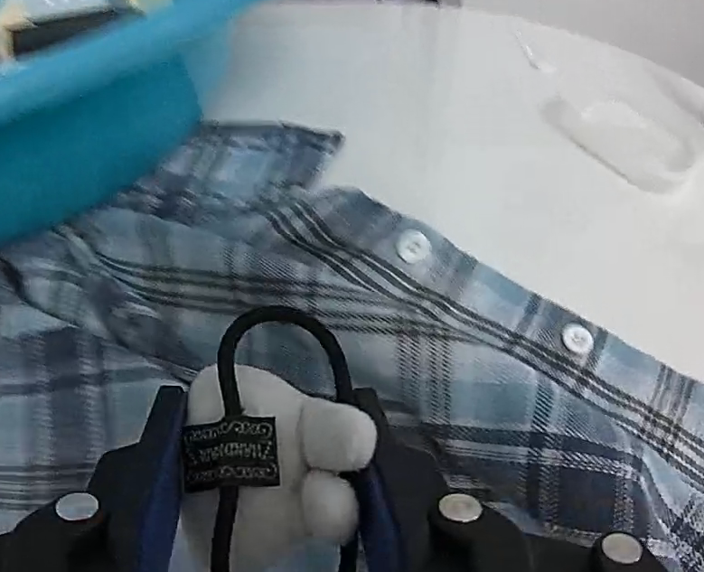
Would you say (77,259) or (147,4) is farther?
(147,4)

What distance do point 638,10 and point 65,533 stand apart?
1.76 m

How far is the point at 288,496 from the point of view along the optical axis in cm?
9.8

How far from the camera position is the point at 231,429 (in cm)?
10.1

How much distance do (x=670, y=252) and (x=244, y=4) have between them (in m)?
0.22

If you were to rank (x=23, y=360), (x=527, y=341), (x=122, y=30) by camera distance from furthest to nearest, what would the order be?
(x=527, y=341) > (x=23, y=360) > (x=122, y=30)

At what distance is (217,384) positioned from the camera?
11.1cm

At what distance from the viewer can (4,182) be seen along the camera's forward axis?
17.4cm

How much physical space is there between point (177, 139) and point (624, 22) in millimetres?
1604

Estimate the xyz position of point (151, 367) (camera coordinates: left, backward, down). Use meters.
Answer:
(0.064, -0.171, 0.027)

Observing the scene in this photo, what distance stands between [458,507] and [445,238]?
0.15 meters

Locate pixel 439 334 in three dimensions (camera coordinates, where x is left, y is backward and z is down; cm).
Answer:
(-2.7, -16.7, 1.5)

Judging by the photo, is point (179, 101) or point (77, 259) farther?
point (179, 101)

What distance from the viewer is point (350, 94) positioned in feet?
1.04

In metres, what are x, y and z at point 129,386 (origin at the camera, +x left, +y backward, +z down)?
(0.070, -0.165, 0.033)

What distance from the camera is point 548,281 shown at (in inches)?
8.89

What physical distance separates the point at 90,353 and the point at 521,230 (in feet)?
0.61

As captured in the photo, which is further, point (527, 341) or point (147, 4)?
point (147, 4)

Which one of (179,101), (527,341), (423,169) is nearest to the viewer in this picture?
(527,341)

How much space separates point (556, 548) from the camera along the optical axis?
76mm

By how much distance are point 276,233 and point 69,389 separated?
9.6cm

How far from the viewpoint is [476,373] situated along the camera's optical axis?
6.19 inches

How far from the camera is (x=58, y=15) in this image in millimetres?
238
